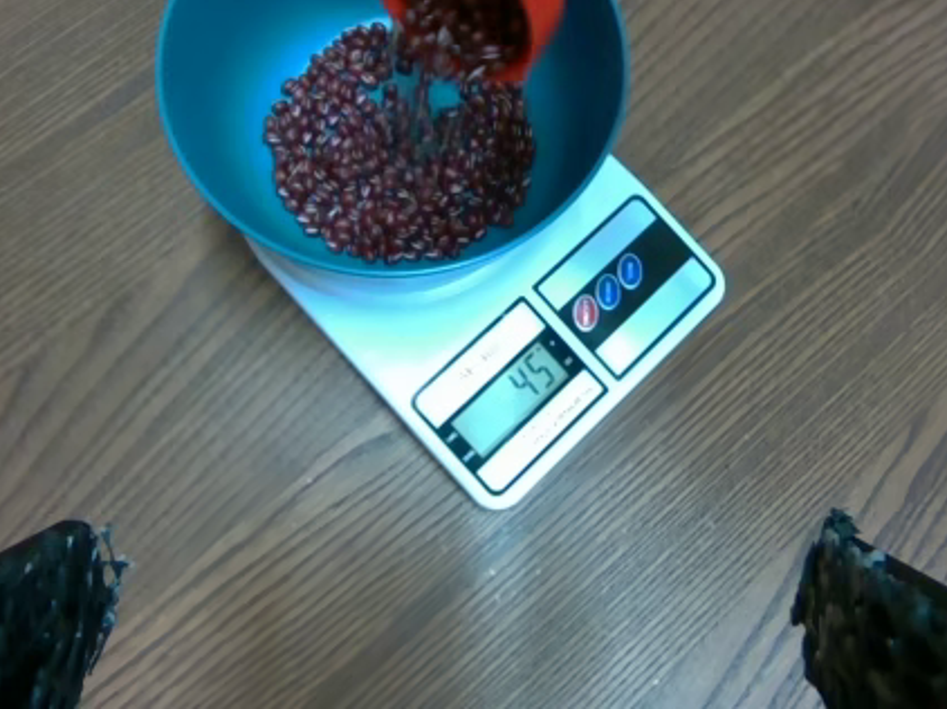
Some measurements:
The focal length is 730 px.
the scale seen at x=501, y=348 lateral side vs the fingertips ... right
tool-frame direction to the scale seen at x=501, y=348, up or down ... down
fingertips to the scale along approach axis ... 202 mm
